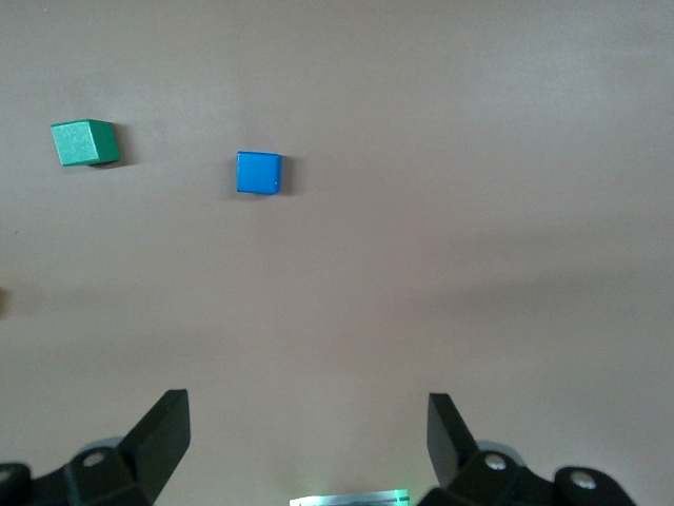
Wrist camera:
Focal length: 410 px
Question: Would the surface at (344,407) be more than 120 cm from the camera in this shot?
Answer: No.

Question: Where along the depth axis is the surface at (362,57), counting from the camera in centimetres?
Answer: 51.7

Question: What depth would a depth sensor at the camera report for the surface at (127,168) in centimetres?
Answer: 54.5

Question: What's the depth of the surface at (276,32) in this frame in centimetres?
Answer: 51.0

Question: Which is at a greater distance from the camera, the surface at (97,356) or the surface at (646,61)?
Answer: surface at (97,356)

